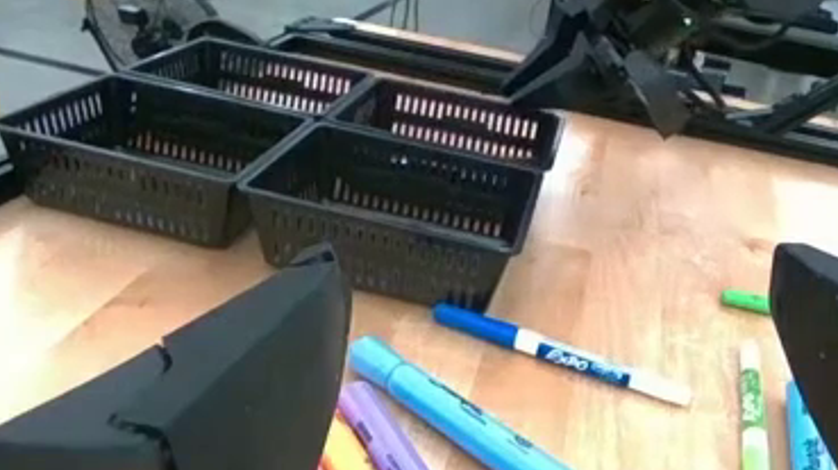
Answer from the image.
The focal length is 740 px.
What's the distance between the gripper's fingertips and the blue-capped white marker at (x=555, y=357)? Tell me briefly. The blue-capped white marker at (x=555, y=357) is located 11.0 inches from the end effector's fingertips.
